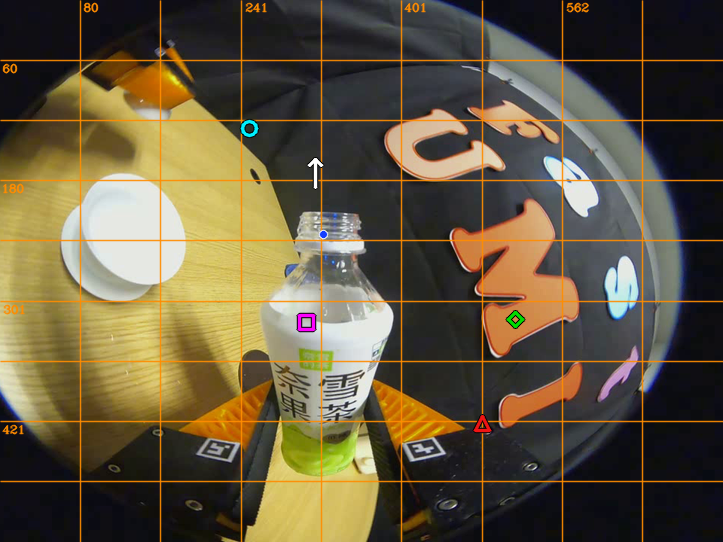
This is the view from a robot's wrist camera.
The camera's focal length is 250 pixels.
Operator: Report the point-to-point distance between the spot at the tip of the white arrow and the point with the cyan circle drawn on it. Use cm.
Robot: 24.2 centimeters
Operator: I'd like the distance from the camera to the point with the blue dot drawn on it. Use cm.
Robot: 9.3 centimeters
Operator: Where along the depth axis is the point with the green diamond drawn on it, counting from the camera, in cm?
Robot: 46.7 centimeters
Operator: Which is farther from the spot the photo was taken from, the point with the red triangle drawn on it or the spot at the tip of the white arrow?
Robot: the spot at the tip of the white arrow
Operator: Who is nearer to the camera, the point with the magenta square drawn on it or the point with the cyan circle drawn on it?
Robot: the point with the magenta square drawn on it
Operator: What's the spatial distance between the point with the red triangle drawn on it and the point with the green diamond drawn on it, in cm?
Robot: 30.8 centimeters
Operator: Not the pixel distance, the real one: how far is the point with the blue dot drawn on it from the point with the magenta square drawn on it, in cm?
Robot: 3.9 centimeters
